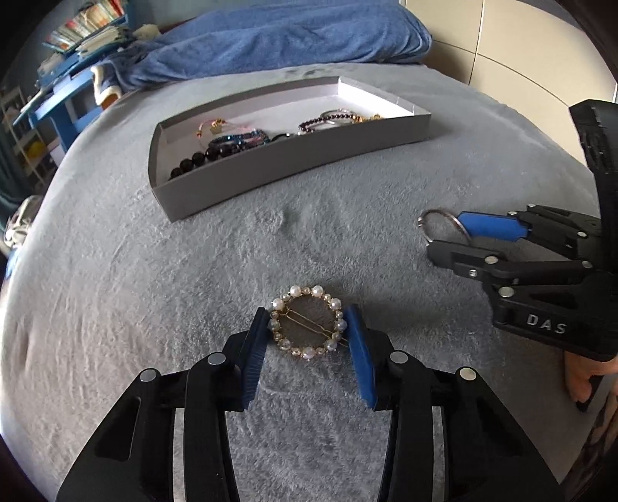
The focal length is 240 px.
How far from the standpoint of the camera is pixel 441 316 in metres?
0.117

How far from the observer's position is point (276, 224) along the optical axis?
159 mm

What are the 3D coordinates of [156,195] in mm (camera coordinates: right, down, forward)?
(-107, -42, 138)

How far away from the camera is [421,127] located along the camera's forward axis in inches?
8.61

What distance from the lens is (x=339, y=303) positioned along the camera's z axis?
0.119m

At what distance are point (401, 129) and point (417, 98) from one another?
0.277 meters

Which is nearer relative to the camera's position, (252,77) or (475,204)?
(475,204)

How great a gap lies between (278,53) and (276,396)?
947 mm

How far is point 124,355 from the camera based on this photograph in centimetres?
10.2

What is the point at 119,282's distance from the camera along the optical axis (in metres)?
0.133

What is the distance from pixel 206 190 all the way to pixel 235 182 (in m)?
0.022

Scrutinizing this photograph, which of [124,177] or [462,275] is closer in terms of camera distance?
[462,275]

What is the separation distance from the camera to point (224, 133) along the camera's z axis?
0.838 feet

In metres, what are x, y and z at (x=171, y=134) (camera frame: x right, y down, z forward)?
(-0.185, -0.162, 0.250)

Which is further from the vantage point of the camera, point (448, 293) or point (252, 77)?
point (252, 77)

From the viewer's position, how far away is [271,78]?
1.427ft

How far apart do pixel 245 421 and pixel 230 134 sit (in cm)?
28.6

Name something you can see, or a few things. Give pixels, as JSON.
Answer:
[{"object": "pearl ring", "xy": [307, 322]}]
